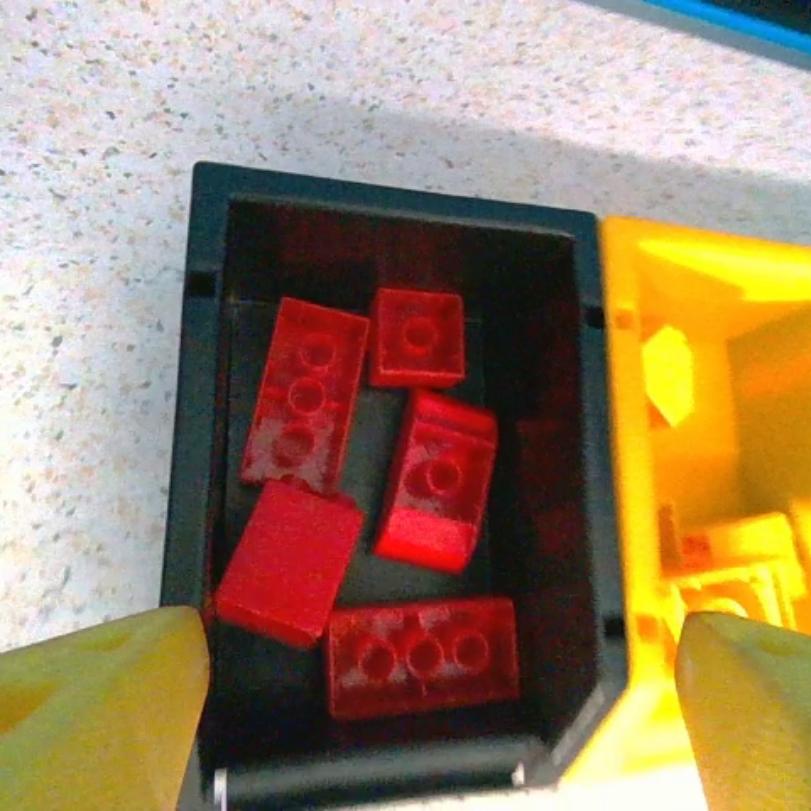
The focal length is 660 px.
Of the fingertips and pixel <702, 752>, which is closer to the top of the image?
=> the fingertips
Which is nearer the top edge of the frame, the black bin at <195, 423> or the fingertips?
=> the black bin at <195, 423>
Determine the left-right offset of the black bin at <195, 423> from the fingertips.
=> left by 0.060 meters
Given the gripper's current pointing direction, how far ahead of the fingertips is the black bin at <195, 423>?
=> 0.072 meters
